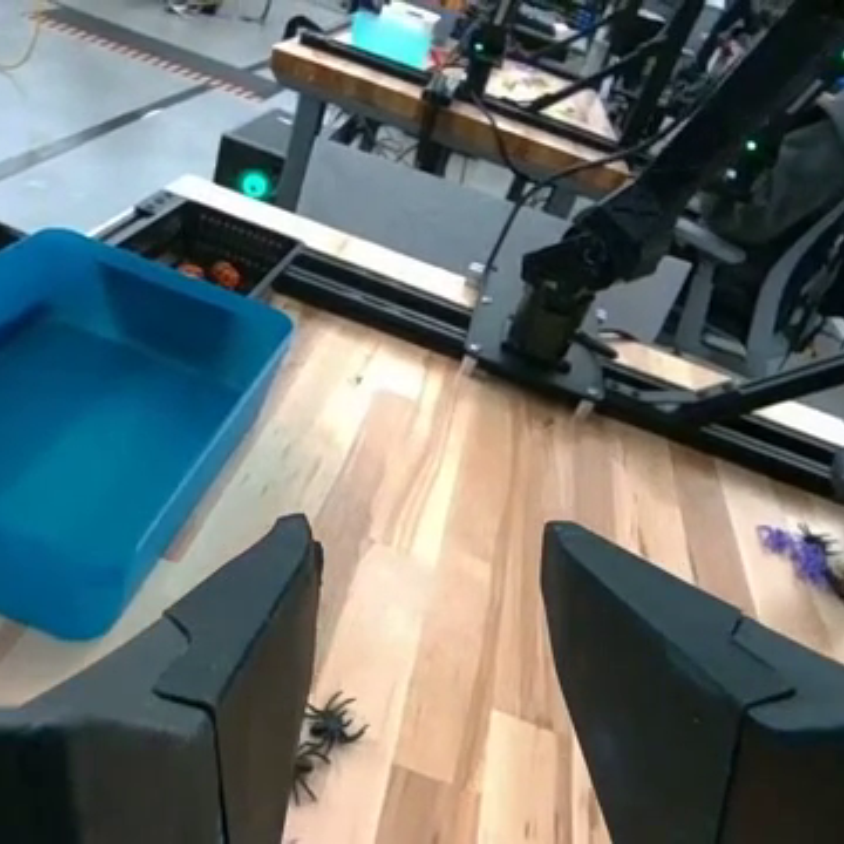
* **fingertips → the black spider at 331,723:** 0.270 m
* **the blue bin at 19,420 sideways distance from gripper:** Left by 0.221 m
* **the blue bin at 19,420 distance from lens:** 0.451 m
